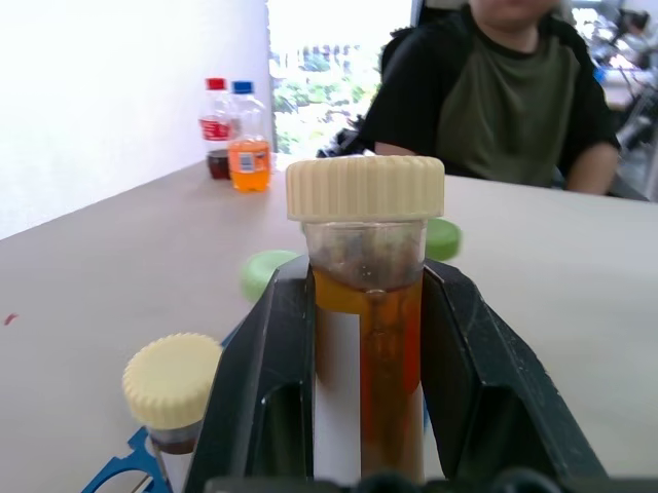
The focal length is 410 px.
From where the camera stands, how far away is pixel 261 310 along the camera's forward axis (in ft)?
0.24

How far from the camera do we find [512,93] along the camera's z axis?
841 millimetres

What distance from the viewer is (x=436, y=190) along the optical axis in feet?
0.25

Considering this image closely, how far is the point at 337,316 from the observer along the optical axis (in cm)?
8.0

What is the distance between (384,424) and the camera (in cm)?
8.4

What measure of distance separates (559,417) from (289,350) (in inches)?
1.59

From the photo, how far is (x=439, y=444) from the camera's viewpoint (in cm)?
7.2

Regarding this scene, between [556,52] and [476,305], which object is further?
[556,52]

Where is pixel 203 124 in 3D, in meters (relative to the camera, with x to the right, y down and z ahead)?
(-0.212, -0.209, 0.684)

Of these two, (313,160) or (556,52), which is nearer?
(313,160)

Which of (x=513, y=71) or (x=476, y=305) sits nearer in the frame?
(x=476, y=305)

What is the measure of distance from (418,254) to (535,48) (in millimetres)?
961

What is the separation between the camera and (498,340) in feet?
0.21

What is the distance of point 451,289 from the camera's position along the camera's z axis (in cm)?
7.8

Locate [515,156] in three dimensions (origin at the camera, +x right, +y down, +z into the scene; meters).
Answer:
(0.412, -0.201, 0.883)

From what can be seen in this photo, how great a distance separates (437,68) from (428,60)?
2.6cm

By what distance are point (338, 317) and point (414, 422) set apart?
3.0 centimetres

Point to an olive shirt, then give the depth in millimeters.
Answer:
(514, 93), 843 millimeters
